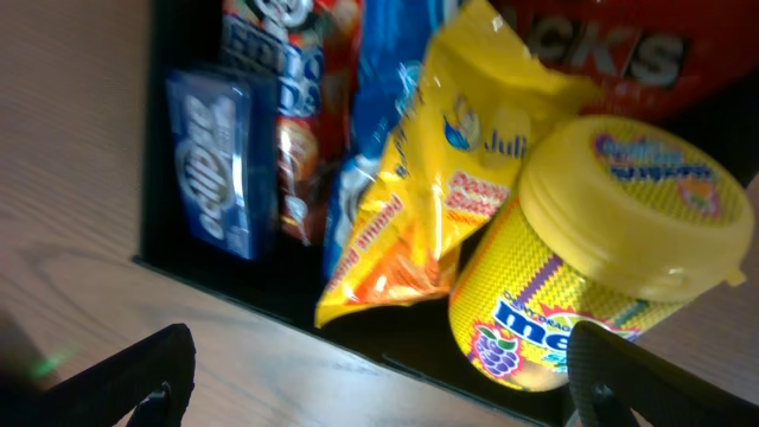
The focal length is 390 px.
**Question:** Trimming the picture from its left side, which would disappear sooner: the lid or the yellow packet at x=493, y=101?
**Answer:** The yellow packet.

**Question:** Interpolating halfway from the yellow packet at x=493, y=101 toward the blue mint packet at x=222, y=100, is the new point to the right or left of where you started?
**Answer:** Left.

**Question:** Does the blue mint packet at x=222, y=100 fall short of being as close to the camera as the lid?
**Answer:** Yes.

**Question:** Always grabbing the leftmost remaining item in view, which of the lid or the blue mint packet at x=222, y=100 gets picked second?
**Answer:** The lid.

**Question:** Using a heat-style depth colormap where near is light and far is dark, would the lid or the blue mint packet at x=222, y=100 be the lighter patch? Answer the lid or the blue mint packet at x=222, y=100.
**Answer:** The lid.

